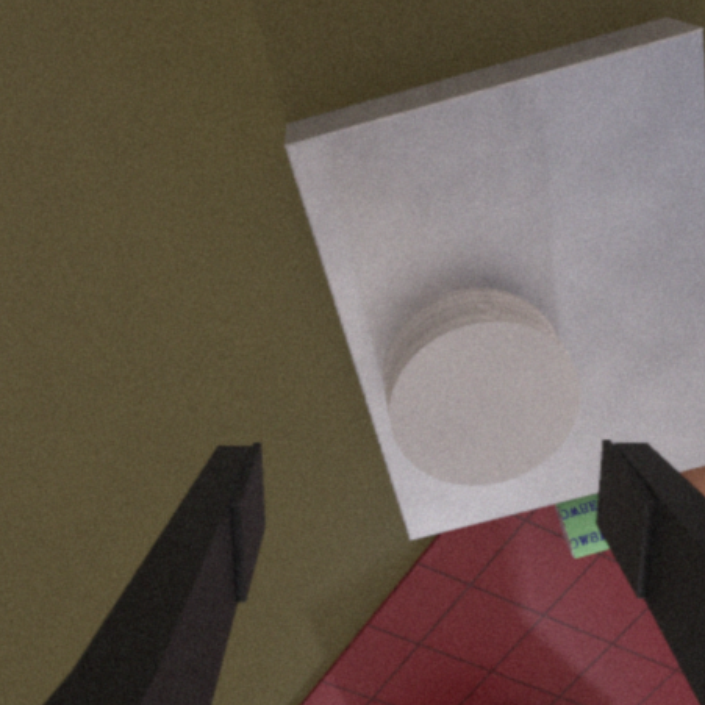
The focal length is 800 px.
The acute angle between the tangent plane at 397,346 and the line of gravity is 1°.
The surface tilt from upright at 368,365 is 90°.
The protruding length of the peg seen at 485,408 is 0.019 meters.
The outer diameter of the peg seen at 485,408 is 0.048 meters.
